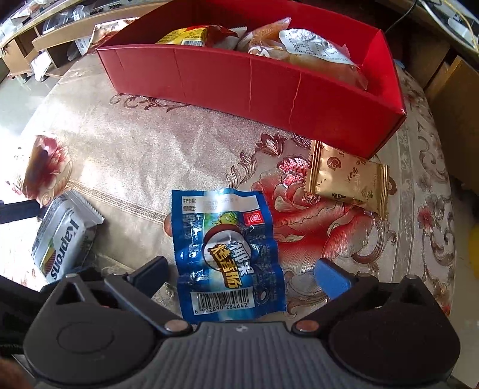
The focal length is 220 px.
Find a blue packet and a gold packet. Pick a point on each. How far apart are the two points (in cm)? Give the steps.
Blue packet: pixel (230, 272), depth ~ 13.0 cm
Gold packet: pixel (341, 176), depth ~ 16.0 cm
Difference across the image ~ 10.5 cm
Depth difference = 16.0 - 13.0 = 3.0 cm
Total distance = sqrt(difference across the image**2 + depth difference**2) = sqrt(10.5**2 + 3.0**2) = 10.9 cm
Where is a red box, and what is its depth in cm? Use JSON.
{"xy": [307, 103], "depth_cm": 14.5}
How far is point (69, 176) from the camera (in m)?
0.167
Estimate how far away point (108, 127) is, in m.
0.187
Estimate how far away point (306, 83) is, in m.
0.128
